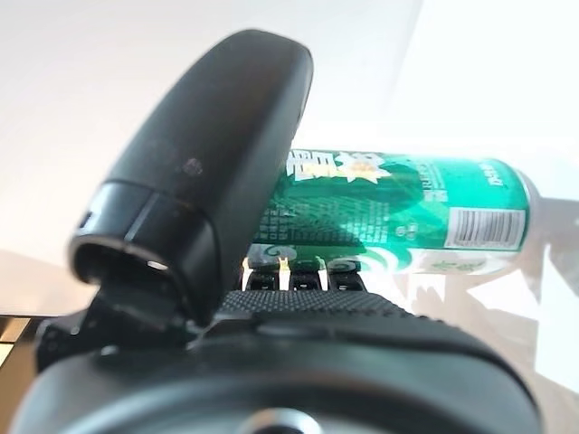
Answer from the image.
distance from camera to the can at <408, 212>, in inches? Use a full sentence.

The can at <408, 212> is at a depth of 4.4 in.

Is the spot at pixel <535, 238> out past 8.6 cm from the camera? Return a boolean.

true

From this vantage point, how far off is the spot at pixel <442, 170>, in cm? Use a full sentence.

The estimated depth of the spot at pixel <442, 170> from the camera is 11.8 cm.

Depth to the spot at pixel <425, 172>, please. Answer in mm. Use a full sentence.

The estimated depth of the spot at pixel <425, 172> from the camera is 116 mm.

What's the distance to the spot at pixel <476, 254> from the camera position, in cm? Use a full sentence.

The camera is separated from the spot at pixel <476, 254> by 12.1 cm.

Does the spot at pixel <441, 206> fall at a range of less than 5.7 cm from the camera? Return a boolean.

false

